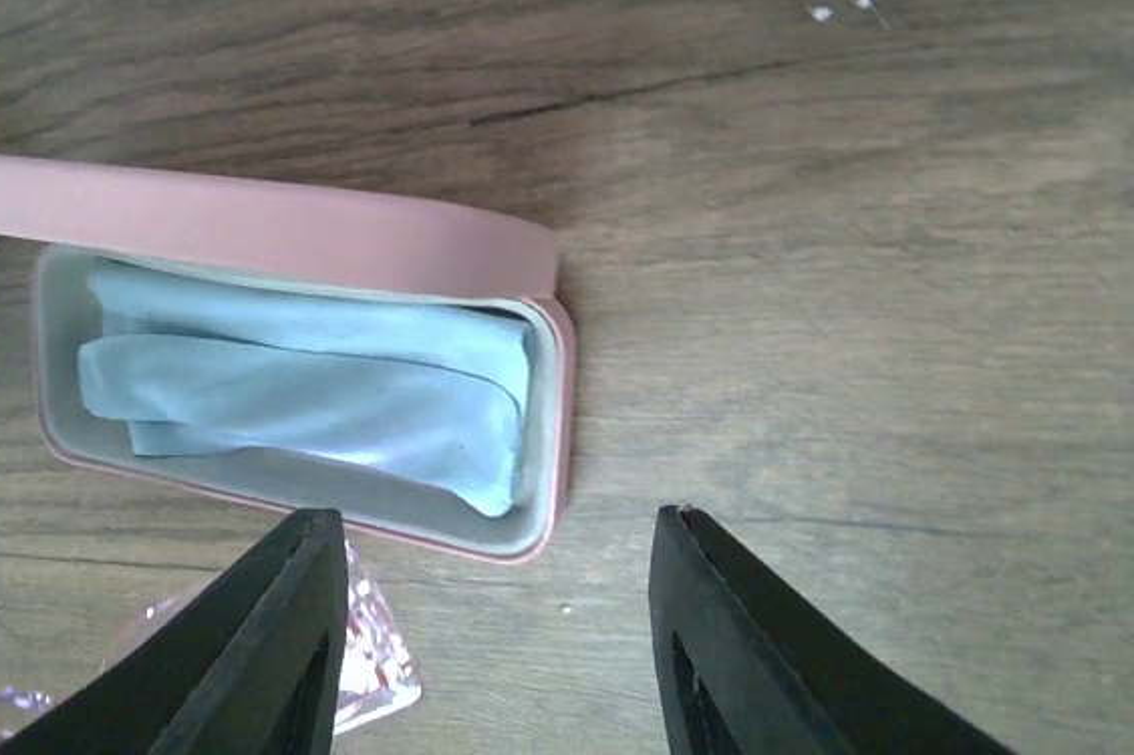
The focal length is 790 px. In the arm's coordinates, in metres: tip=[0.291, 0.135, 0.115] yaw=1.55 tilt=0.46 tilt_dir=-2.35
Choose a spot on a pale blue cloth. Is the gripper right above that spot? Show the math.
Pale blue cloth: at (411, 391)
Going straight down, the gripper lands at: (641, 364)
Gap right in the image ≈ -0.057 m
Gap up in the image ≈ -0.010 m
Image right, in the arm's axes = (cos(yaw), sin(yaw)) = (cos(1.55), sin(1.55)) = (0.021, 1.000)
Image up, in the arm's axes = (-sin(yaw), cos(yaw)) = (-1.000, 0.021)
Move = gap right * image right + gap up * image up = -0.057 * (0.021, 1.000) + (-0.010) * (-1.000, 0.021) = (0.009, -0.057) m
New position = tip + move = (0.291, 0.135) + (0.009, -0.057) = (0.300, 0.078) m
Distance to move = sqrt(0.009^2 + (-0.057)^2) = 0.058 m
Lined up (within 0.02 m)? 0.058 >= 0.02, so no
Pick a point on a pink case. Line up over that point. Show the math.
Pink case: at (232, 230)
Going straight down, the gripper lands at: (641, 364)
Gap right in the image ≈ -0.051 m
Gap up in the image ≈ 0.037 m
Image right, in the arm's axes = (cos(yaw), sin(yaw)) = (cos(1.55), sin(1.55)) = (0.021, 1.000)
Image up, in the arm's axes = (-sin(yaw), cos(yaw)) = (-1.000, 0.021)
Move = gap right * image right + gap up * image up = -0.051 * (0.021, 1.000) + 0.037 * (-1.000, 0.021) = (-0.038, -0.050) m
New position = tip + move = (0.291, 0.135) + (-0.038, -0.050) = (0.253, 0.085) m
Distance to move = sqrt((-0.038)^2 + (-0.050)^2) = 0.063 m
Already lined up (within 0.02 m)? 0.063 >= 0.02, so no
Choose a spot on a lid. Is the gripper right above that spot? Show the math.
Lid: at (299, 232)
Going straight down, the gripper lands at: (641, 364)
Gap right in the image ≈ -0.039 m
Gap up in the image ≈ 0.037 m
Image right, in the arm's axes = (cos(yaw), sin(yaw)) = (cos(1.55), sin(1.55)) = (0.021, 1.000)
Image up, in the arm's axes = (-sin(yaw), cos(yaw)) = (-1.000, 0.021)
Move = gap right * image right + gap up * image up = -0.039 * (0.021, 1.000) + 0.037 * (-1.000, 0.021) = (-0.038, -0.038) m
New position = tip + move = (0.291, 0.135) + (-0.038, -0.038) = (0.253, 0.097) m
Distance to move = sqrt((-0.038)^2 + (-0.038)^2) = 0.054 m
Lined up (within 0.02 m)? 0.054 >= 0.02, so no
